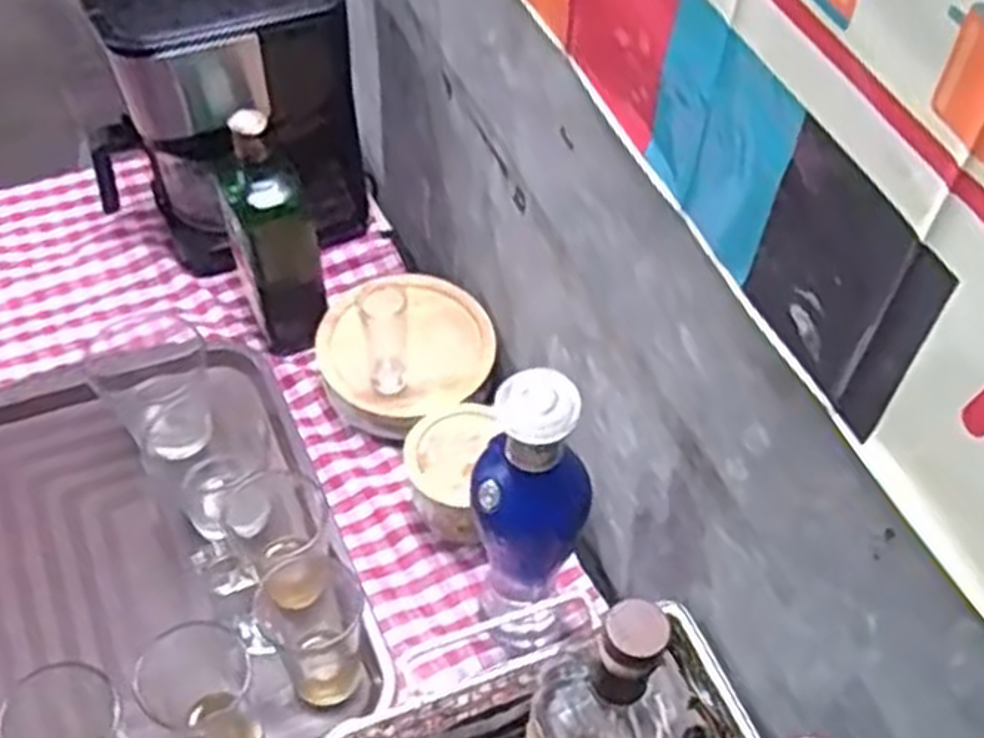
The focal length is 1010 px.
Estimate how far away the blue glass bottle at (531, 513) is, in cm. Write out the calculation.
Edge pixels: (516, 372), (548, 643)
Real size ≈ 18.4 cm
Apparent size = √((548 − 516)² + (643 − 372)²) = 273 px
Distance from the camera = focal length × real size ÷ apparent size = 1010 × 18.4 ÷ 273 = 68.1 cm
